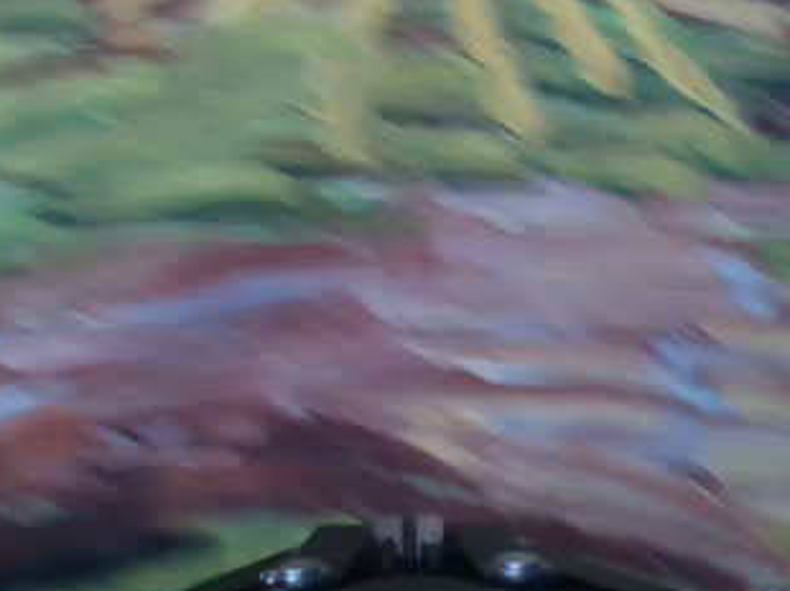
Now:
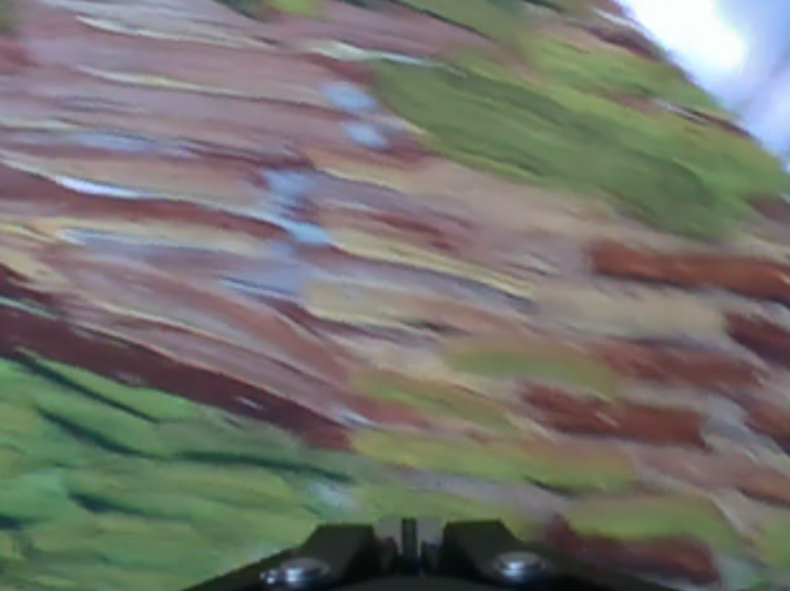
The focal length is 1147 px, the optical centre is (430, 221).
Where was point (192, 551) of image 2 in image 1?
out of view
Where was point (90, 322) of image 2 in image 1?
[509, 500]
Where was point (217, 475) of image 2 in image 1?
out of view
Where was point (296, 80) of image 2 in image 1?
[688, 261]
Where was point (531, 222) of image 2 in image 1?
out of view
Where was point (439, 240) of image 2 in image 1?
out of view
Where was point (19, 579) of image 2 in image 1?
out of view
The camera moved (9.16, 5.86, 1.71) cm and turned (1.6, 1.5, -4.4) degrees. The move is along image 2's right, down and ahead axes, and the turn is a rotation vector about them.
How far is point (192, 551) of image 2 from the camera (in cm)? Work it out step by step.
In image 1: out of view, so can't triangulate
Depth ~ 28.6 cm
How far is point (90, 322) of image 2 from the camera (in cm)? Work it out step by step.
In image 1: (509, 500)
Lens distortion: small
With the camera's turn undone = (509, 500) rotated by (-1.6, -1.5, 4.4) degrees = (456, 538)
Shift in x = 456 - 90 = 366 px
Pixels from centre = 456 - 430 = 26 px
Depth = (focal length * move right - pixels from centre * move ahead) / shift = (1147 * 9.16 - 26 * 1.71) / 366 = (10506.52 - 44.46) / 366 = 10462.06 / 366 = 28.6 cm
